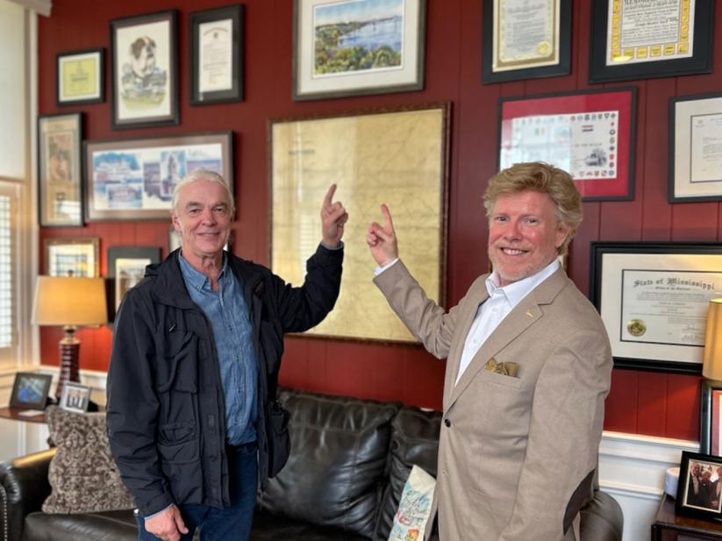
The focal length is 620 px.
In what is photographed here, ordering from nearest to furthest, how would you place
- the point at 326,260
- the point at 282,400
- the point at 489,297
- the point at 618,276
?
the point at 489,297, the point at 326,260, the point at 618,276, the point at 282,400

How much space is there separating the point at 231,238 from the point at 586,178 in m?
1.89

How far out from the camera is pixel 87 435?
2.90m

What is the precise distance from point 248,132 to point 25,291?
1961 millimetres

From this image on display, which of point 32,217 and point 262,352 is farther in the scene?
point 32,217

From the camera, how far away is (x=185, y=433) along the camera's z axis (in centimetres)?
177

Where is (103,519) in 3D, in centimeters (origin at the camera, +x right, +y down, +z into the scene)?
(-113, 109, 273)

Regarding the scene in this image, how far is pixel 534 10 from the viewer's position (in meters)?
2.68

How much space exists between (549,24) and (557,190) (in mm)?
1403

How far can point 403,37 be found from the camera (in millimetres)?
2929

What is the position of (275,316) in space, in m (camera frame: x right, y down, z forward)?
(-0.28, 0.15, 2.06)

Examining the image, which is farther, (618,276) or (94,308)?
(94,308)

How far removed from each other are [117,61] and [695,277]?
3.32m

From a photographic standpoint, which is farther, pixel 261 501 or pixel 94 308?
pixel 94 308

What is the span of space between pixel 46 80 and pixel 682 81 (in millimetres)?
3734

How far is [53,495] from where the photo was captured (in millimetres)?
2832

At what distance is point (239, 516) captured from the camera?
6.57 ft

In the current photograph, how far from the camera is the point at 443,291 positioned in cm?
287

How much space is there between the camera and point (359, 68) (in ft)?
9.99

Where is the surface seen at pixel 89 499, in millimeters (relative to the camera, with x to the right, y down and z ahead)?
(-1227, 1033, 2813)

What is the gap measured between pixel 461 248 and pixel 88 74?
2637 millimetres

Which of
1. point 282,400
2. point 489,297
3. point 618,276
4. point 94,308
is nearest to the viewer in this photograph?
point 489,297

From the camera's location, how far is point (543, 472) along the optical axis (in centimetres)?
140
